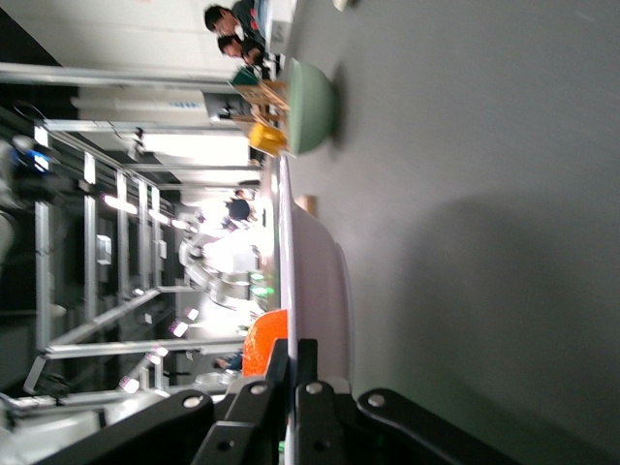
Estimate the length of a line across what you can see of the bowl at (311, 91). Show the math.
Actual size ≈ 11.0 cm
Edges: (312, 65), (312, 149)
Apparent size = 149 - 65 = 84 px
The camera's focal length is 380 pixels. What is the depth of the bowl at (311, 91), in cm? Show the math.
Depth = focal length × actual size / apparent size = 380 × 11.0 / 84 = 49.8 cm
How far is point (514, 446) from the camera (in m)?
0.17
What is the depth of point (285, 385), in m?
0.13
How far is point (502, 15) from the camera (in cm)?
18.1
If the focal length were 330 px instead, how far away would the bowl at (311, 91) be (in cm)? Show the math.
Depth = focal length × actual size / apparent size = 330 × 11.0 / 84 = 43.2 cm
